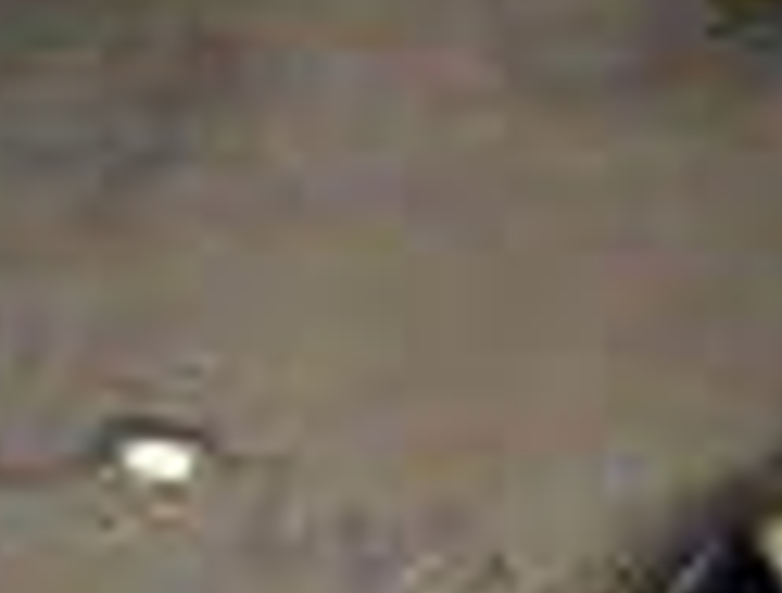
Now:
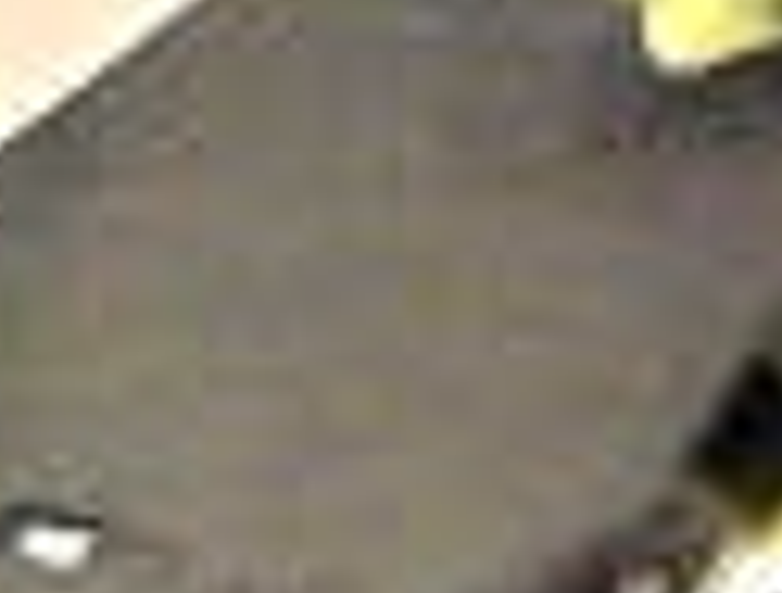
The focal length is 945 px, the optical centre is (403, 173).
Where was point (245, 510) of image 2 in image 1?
[349, 431]
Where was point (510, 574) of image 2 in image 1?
[640, 511]
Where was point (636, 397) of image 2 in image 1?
[754, 325]
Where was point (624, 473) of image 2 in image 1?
[749, 406]
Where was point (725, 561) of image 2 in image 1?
out of view
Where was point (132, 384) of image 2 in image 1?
[223, 302]
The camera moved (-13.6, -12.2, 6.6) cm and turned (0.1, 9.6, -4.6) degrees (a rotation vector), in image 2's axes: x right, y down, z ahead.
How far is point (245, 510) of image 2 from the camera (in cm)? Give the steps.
Same point in image 1: (349, 431)
Lens distortion: too large to triangulate
Depth by eye ~ 147.8 cm
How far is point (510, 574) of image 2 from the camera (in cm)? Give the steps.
Same point in image 1: (640, 511)
Lens distortion: too large to triangulate
Depth by eye ~ 219.7 cm
